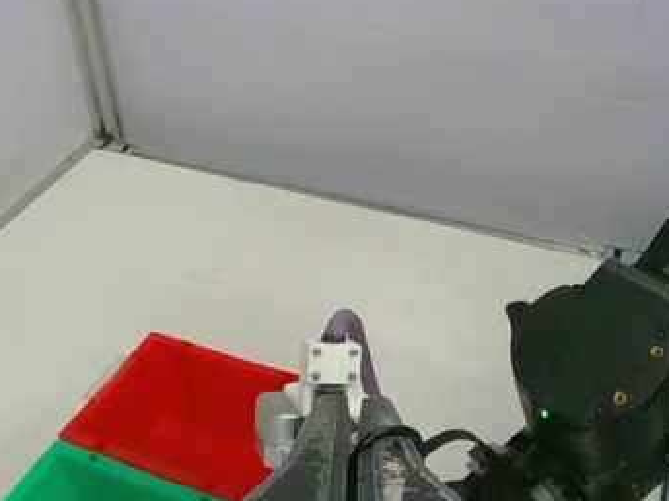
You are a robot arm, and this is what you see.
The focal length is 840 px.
Estimate, in the real 3D scene, the distance from the point at 312,68 to the point at 568,344. Roughly is fine.
Answer: 702 mm
Estimate, in the real 3D scene, the distance from the point at 631,470 to the point at 384,80. Roughly is fine.
Answer: 654 mm
Estimate, in the real 3D scene, the distance from the point at 107,142 to the point at 623,249. Roughly is fine.
Answer: 652 mm
Let me know whether the point at 312,68 is farther from the camera than 500 mm. (yes/no)
Answer: yes
I need to know if the point at 195,437 is closer than 1000 mm to the camera. (yes/no)
Answer: yes
From this vantage point, how far off is the point at 631,470? Roughly is fine.
Answer: 334 mm
The point at 568,344 — depth? Roughly is fine.
Answer: 298 mm
which is deeper the point at 107,142 or the point at 384,80
Answer: the point at 107,142
